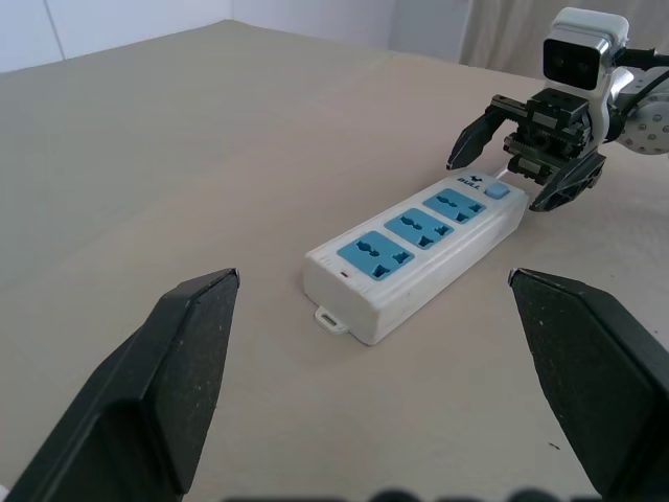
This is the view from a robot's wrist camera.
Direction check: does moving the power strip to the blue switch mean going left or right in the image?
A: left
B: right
B

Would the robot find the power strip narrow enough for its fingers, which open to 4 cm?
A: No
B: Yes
A

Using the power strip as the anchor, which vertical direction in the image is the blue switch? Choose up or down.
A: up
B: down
A

